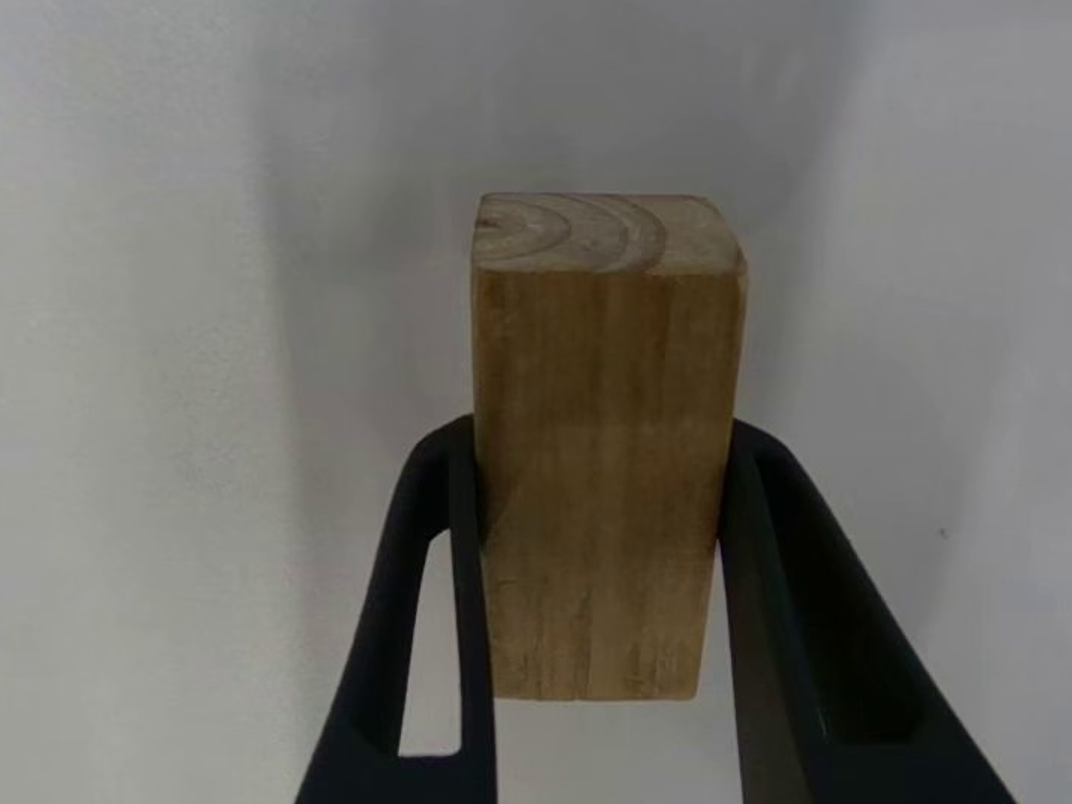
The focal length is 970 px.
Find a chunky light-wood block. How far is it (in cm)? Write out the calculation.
Location: (602, 313)
Edges: (475, 447), (728, 447)
Size in pixels = 728 - 475 = 253 px
Actual size ≈ 2.8 cm
Depth = focal length · actual size / size in pixels = 970 · 2.8 / 253 = 10.7 cm
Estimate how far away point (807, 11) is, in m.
0.125
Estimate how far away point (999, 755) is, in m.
0.200
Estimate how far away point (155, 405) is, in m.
0.141
